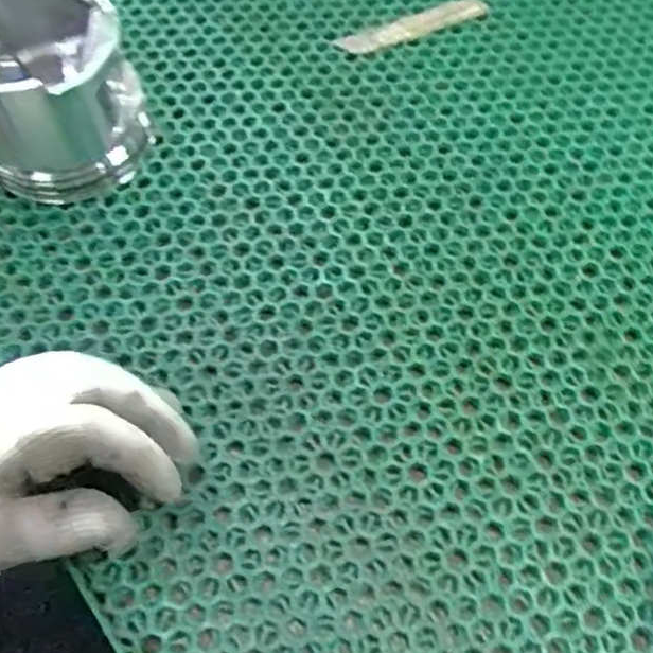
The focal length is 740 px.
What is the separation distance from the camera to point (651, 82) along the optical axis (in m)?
0.453

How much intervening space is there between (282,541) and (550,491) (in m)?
0.124

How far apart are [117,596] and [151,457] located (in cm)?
7.0

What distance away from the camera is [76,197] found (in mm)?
413

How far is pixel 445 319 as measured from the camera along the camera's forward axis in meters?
0.375

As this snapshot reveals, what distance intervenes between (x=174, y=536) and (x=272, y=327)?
0.113 m

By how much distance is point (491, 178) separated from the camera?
1.386 ft

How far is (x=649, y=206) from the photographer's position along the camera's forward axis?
412 mm

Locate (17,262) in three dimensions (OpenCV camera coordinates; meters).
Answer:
(-0.162, -0.033, 0.399)

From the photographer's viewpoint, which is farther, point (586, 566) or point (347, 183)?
point (347, 183)

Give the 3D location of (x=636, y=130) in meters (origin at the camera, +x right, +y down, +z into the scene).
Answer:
(0.186, -0.117, 0.437)

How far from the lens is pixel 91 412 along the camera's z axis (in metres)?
0.291

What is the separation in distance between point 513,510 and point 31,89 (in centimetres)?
29.3

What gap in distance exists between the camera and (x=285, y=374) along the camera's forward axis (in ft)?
1.194

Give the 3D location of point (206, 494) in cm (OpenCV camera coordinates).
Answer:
(-5.5, 7.7, 33.5)

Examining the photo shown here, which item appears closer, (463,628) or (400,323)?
(463,628)

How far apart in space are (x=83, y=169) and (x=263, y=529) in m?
0.218

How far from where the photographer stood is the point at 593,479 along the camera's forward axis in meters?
0.333

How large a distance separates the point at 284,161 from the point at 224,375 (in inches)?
5.38

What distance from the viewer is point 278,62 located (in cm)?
46.6

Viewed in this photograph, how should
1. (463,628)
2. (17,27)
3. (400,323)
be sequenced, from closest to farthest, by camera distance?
(463,628)
(400,323)
(17,27)

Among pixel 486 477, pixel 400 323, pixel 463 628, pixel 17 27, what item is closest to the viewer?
pixel 463 628

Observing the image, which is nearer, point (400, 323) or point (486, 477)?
point (486, 477)
